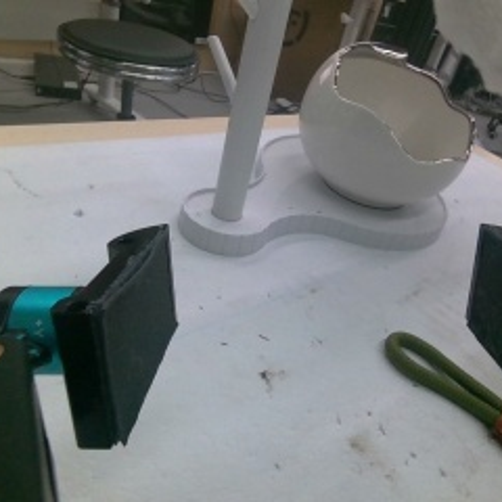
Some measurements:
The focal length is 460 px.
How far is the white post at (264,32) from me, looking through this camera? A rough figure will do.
23 cm.
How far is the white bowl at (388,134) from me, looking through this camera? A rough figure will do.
30 cm.
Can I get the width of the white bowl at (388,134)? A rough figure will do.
12 cm.
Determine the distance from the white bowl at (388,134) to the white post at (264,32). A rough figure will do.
11 cm.
